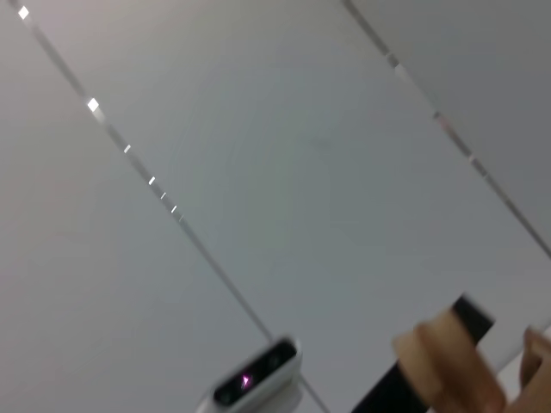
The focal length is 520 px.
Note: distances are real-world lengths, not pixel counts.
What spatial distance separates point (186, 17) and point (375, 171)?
1.274ft

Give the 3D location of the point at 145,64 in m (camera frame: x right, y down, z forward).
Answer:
(-0.212, -0.224, 0.822)

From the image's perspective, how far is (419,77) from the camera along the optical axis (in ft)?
2.701

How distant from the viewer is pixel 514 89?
2.334 ft

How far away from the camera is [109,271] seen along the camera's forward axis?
775 mm

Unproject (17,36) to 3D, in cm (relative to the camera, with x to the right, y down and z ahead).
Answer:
(-40.4, -26.3, 80.6)

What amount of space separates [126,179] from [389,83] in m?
0.440

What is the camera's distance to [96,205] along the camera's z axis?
78.7cm

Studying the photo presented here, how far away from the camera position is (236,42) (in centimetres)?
83.5

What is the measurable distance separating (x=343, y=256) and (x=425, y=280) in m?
0.131

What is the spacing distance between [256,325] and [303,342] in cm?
7.3

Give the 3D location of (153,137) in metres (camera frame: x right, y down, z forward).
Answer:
(-0.197, -0.109, 0.807)

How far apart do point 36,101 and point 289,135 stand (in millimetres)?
388

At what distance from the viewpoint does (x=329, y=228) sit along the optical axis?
2.630ft

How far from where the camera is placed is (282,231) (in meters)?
0.798

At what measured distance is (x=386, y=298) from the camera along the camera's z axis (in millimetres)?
791

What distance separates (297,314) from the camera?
78.2 cm

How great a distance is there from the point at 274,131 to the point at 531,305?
47.6 centimetres
